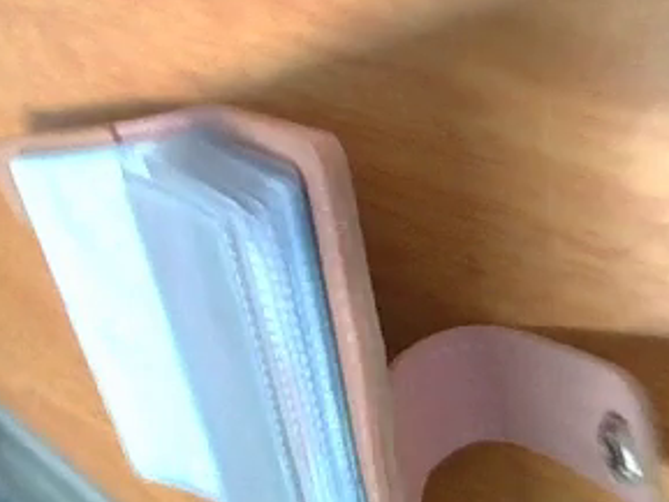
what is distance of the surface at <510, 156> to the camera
13.3 cm

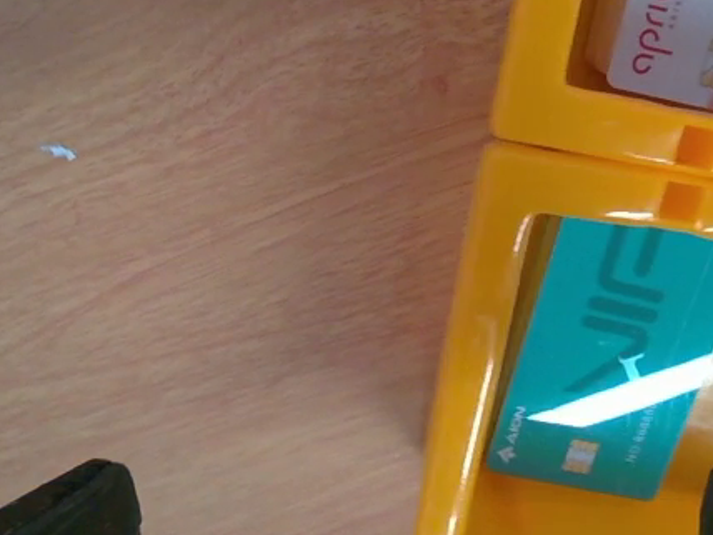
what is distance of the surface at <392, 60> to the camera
17.9 cm

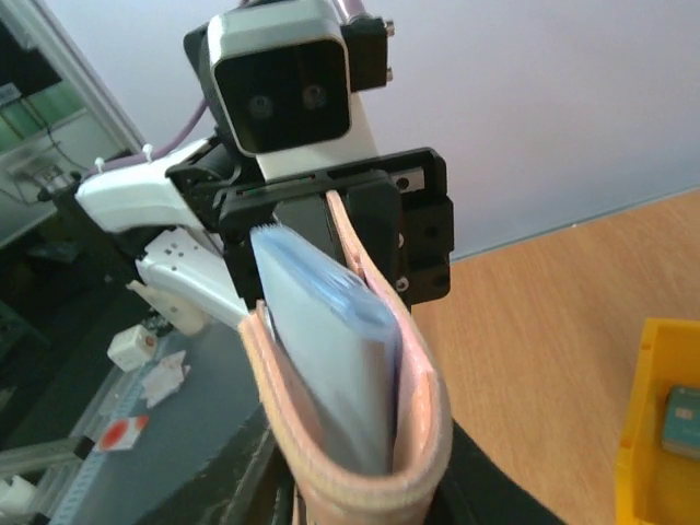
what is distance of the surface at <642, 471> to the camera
31.3 cm

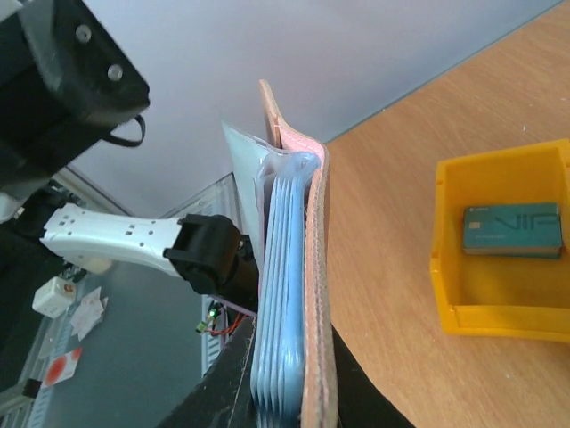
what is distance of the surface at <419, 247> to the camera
42.8 cm

